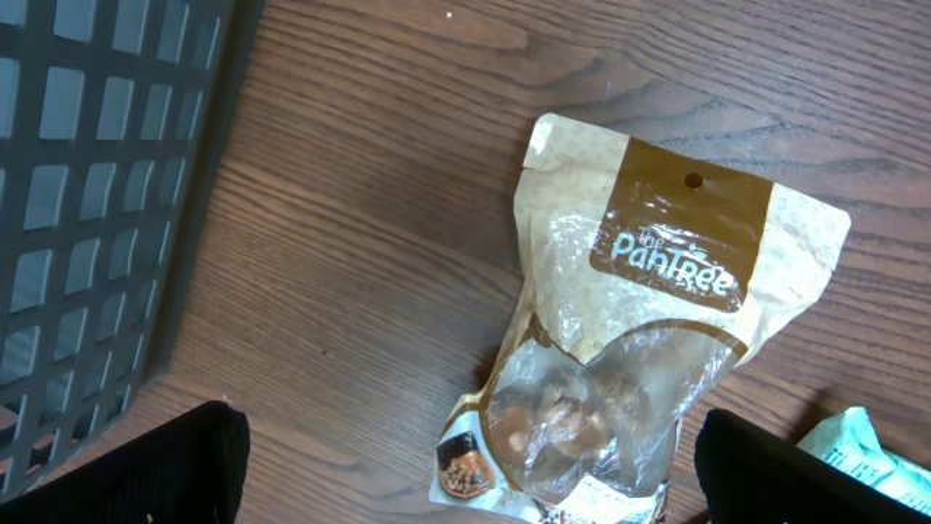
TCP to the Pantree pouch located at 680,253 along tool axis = 0.122 m
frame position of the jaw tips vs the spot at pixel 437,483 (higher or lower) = higher
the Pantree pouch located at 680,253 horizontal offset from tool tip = 0.096 m right
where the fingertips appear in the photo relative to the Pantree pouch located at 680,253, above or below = below
